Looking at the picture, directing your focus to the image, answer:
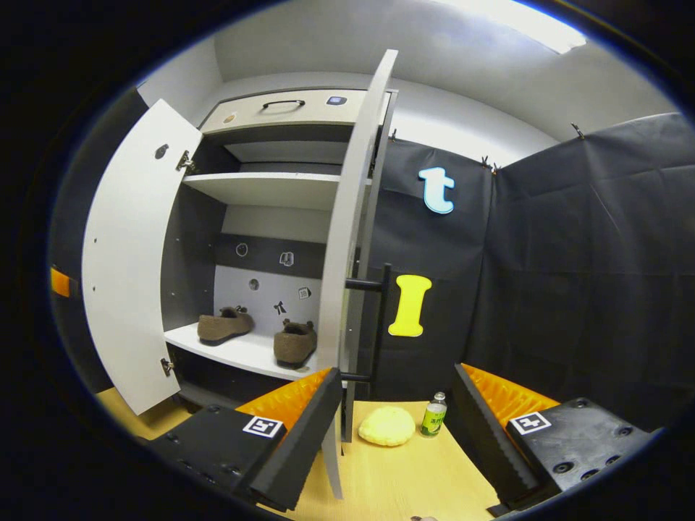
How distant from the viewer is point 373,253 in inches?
42.25

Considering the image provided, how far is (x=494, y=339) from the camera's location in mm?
879

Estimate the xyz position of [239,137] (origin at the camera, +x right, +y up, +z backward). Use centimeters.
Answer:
(-35.2, 41.4, -54.9)

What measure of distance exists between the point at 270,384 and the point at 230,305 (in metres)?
0.326

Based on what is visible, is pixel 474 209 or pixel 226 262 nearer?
pixel 226 262

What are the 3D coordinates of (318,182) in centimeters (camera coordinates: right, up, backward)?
(-7.1, 19.7, -49.1)

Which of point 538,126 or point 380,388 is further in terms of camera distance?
point 538,126

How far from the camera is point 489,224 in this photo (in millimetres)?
1052

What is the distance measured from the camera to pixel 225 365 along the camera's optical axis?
683 millimetres

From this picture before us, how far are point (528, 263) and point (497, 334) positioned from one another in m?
0.415

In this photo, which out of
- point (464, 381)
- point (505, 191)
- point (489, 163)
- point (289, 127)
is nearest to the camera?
point (464, 381)

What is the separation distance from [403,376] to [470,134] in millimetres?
1760

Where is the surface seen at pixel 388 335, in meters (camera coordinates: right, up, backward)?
(0.187, -0.412, -1.048)

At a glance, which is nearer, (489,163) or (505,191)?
(505,191)

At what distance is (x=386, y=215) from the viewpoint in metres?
1.085

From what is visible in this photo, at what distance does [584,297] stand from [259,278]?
3.595 ft

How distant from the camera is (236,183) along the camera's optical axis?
1.727ft

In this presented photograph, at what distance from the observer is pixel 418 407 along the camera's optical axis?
67.5 cm

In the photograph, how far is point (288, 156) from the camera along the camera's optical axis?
0.700 m

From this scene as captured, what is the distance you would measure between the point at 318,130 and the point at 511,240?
980mm

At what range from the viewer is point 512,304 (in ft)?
2.668

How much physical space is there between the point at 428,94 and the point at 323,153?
1.350 m

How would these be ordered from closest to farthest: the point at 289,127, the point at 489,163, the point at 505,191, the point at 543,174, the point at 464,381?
the point at 464,381 < the point at 289,127 < the point at 543,174 < the point at 505,191 < the point at 489,163
